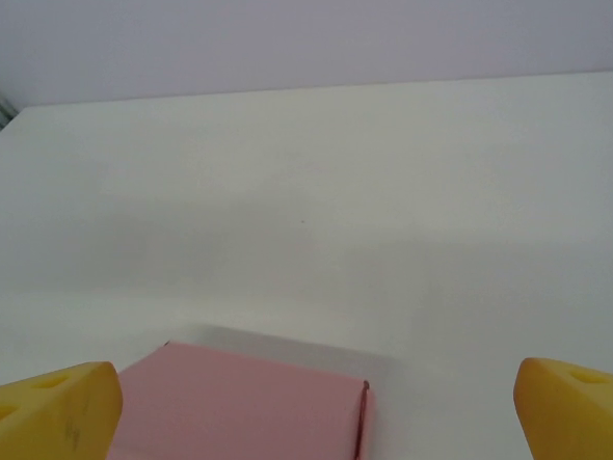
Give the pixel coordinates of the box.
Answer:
(241, 415)

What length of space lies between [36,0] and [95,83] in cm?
11.8

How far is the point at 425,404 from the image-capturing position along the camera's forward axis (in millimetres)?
264

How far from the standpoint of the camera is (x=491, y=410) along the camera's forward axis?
0.827ft

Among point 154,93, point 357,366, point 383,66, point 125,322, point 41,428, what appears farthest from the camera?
point 154,93

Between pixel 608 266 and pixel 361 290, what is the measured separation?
0.598ft

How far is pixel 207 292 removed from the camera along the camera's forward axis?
0.361 meters

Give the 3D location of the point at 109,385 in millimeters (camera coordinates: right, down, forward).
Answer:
(-45, 35, 92)

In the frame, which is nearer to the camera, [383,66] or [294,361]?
[294,361]

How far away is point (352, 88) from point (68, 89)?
0.442 metres

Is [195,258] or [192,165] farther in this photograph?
[192,165]

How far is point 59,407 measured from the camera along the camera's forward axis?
76 mm

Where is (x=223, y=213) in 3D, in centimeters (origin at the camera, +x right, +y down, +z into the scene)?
(-8.4, -1.7, 41.6)

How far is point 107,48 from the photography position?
1.776 ft

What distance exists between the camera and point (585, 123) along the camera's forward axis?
377 millimetres

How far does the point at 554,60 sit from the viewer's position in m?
0.406

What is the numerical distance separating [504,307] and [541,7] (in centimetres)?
28.2

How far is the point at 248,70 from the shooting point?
51.6cm
